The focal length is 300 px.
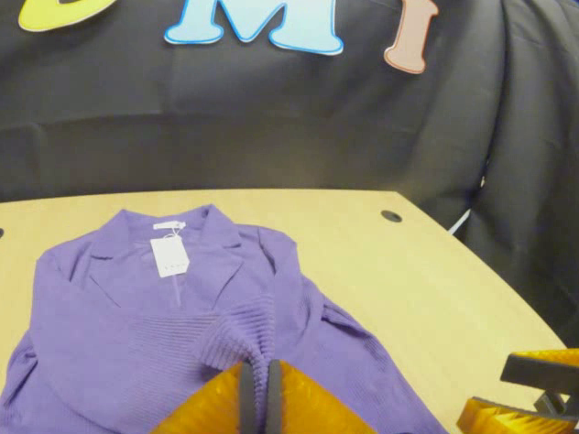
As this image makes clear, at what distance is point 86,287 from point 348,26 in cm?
83.3

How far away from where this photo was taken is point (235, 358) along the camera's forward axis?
148 mm

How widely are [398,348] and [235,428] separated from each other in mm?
351

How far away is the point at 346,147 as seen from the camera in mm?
765

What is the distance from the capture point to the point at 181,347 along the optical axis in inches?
10.17

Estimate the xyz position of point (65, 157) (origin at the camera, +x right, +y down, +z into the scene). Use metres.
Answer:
(-0.548, -0.184, 0.561)

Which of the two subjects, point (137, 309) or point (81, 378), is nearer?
point (81, 378)

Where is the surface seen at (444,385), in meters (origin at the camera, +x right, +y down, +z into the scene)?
(0.221, 0.249, 0.295)

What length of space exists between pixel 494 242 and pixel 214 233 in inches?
30.49

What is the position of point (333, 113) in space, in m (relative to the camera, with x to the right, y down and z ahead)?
(0.115, -0.299, 0.703)

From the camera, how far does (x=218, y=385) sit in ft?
0.344

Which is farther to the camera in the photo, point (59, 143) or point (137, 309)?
point (59, 143)

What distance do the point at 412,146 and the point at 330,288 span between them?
60.7cm

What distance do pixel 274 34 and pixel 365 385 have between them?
0.765 metres

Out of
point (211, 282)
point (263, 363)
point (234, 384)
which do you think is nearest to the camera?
point (234, 384)

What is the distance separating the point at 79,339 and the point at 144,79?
1.996 feet

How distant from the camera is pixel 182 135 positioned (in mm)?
633

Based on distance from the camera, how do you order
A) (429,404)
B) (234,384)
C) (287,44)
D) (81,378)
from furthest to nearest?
(287,44) → (429,404) → (81,378) → (234,384)

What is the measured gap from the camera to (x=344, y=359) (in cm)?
31.9

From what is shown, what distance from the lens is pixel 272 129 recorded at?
686mm

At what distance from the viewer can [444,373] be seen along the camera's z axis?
1.033ft

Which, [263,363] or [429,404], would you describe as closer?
[263,363]

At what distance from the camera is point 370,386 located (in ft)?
0.932
